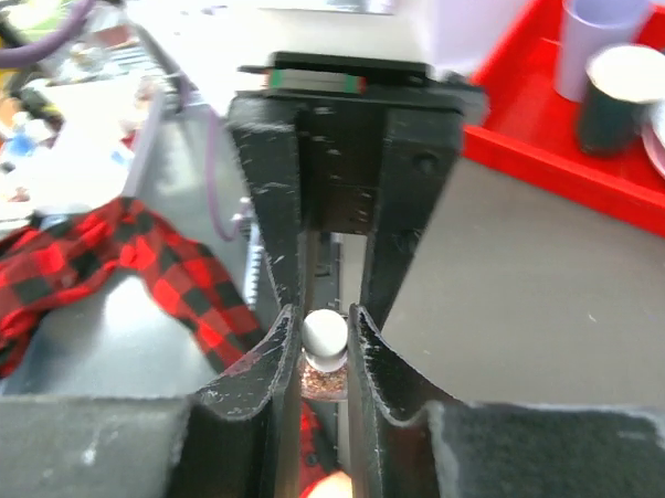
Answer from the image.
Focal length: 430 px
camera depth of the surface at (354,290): 549 millimeters
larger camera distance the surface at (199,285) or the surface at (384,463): The surface at (199,285)
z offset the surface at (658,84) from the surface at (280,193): 314 millimeters
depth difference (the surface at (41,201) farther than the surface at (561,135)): 105 millimeters
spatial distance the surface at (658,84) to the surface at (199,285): 563 millimeters
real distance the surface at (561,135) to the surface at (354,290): 357 millimeters
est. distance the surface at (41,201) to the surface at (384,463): 802 millimeters
